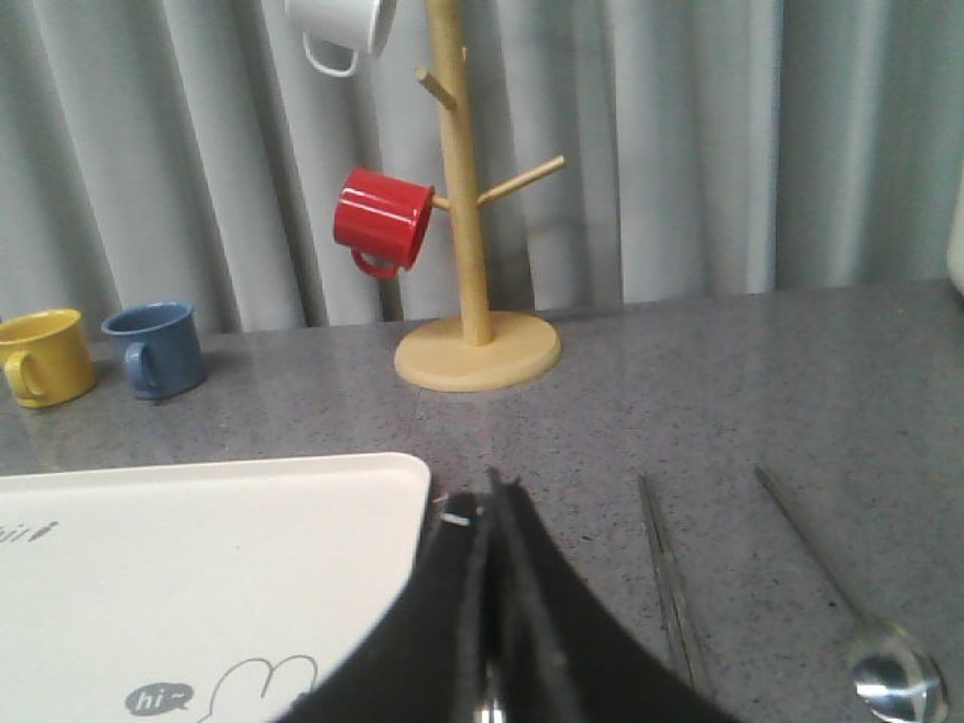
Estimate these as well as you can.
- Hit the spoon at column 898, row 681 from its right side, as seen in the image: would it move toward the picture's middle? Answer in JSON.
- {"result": "yes"}
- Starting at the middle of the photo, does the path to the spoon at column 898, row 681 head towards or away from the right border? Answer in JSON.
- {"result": "towards"}
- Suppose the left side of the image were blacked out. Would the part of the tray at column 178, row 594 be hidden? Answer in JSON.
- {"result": "yes"}
